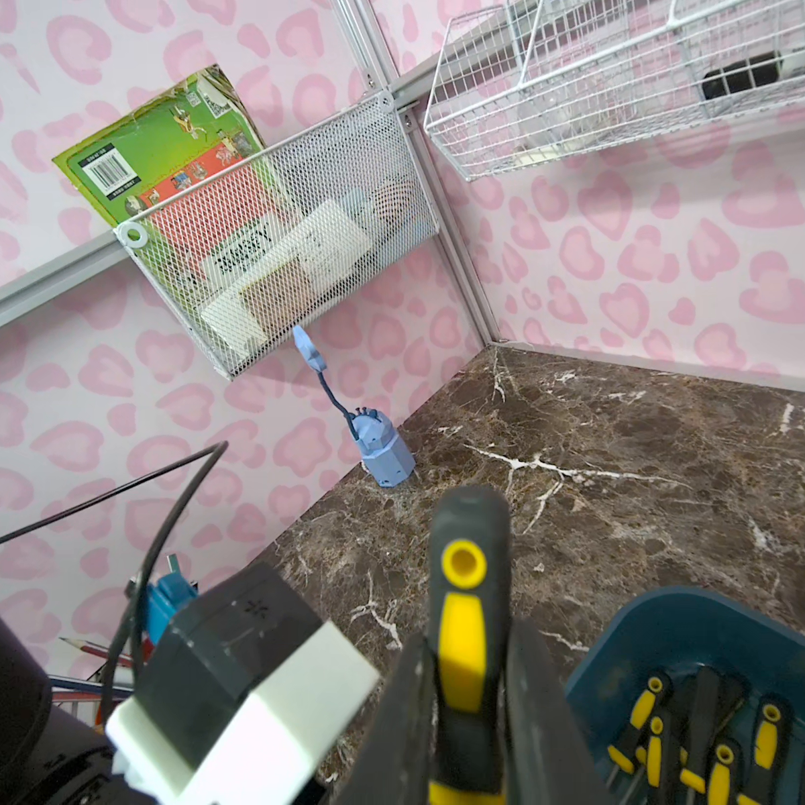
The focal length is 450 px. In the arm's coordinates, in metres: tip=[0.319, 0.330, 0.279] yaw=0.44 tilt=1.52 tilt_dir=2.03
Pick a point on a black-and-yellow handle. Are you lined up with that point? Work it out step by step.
Black-and-yellow handle: pixel (471, 515)
Spot straight below the gripper: (479, 664)
Offset right in the picture ≈ 0.011 m
Offset up in the picture ≈ 0.008 m
Picture right, in the arm's axes = (cos(yaw), sin(yaw)) = (cos(0.44), sin(0.44)) = (0.905, 0.426)
Picture up, in the arm's axes = (-sin(yaw), cos(yaw)) = (-0.426, 0.905)
Move = offset right × picture right + offset up × picture up = 0.011 × (0.905, 0.426) + 0.008 × (-0.426, 0.905) = (0.007, 0.012) m
Target = tip + move = (0.319, 0.330) + (0.007, 0.012) = (0.326, 0.342) m
Distance to move = √(0.007² + 0.012²) = 0.014 m
Lined up (within 0.02 m)? 0.014 < 0.02, so yes
